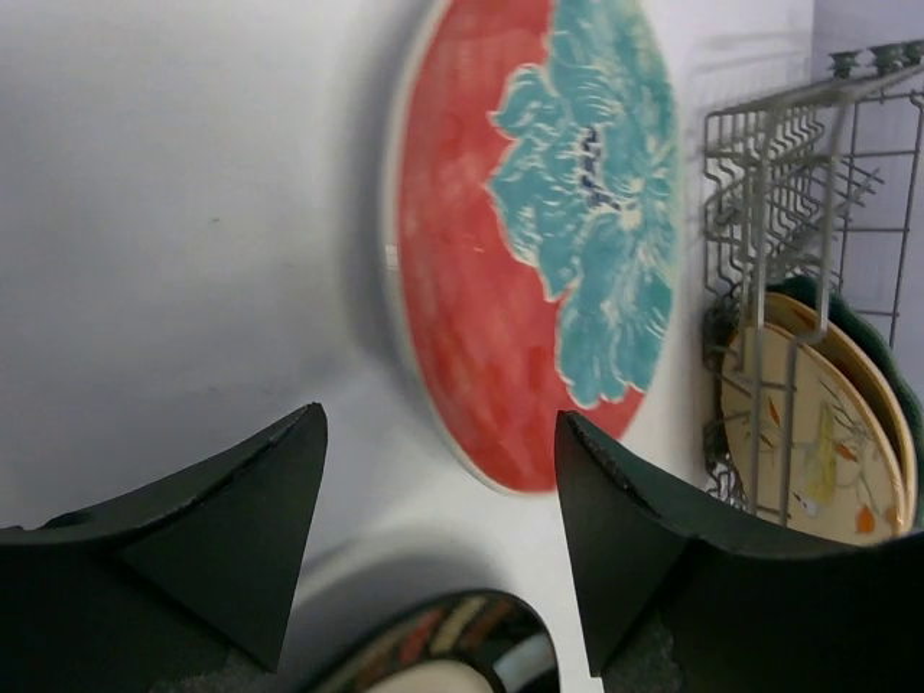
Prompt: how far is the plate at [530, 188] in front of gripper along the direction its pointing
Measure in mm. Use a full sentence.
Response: The forward offset of the plate at [530, 188] from the gripper's fingertips along the gripper's pointing direction is 115 mm.

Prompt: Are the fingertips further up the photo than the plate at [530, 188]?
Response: No.

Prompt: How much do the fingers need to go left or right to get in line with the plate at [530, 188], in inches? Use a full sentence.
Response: Measured sideways from the fingers, the position of the plate at [530, 188] is 1.3 in right.

